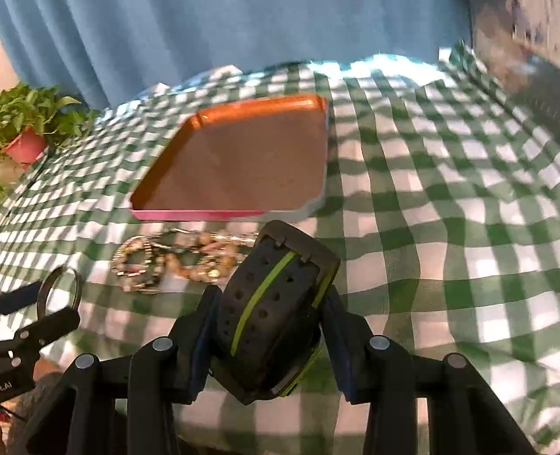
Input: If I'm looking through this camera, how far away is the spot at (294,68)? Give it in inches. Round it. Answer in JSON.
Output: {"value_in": 21}
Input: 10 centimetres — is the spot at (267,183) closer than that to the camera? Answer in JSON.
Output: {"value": false}
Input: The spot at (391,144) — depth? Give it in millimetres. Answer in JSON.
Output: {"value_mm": 309}
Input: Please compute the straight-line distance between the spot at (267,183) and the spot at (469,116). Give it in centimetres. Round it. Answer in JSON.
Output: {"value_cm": 34}
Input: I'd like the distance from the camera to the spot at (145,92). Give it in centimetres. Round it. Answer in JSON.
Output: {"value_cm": 64}
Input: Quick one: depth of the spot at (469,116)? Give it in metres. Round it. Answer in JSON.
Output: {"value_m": 0.32}
